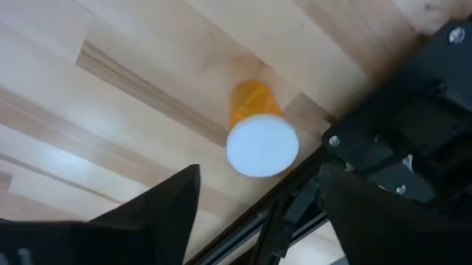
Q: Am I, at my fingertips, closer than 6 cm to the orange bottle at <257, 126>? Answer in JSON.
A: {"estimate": true}
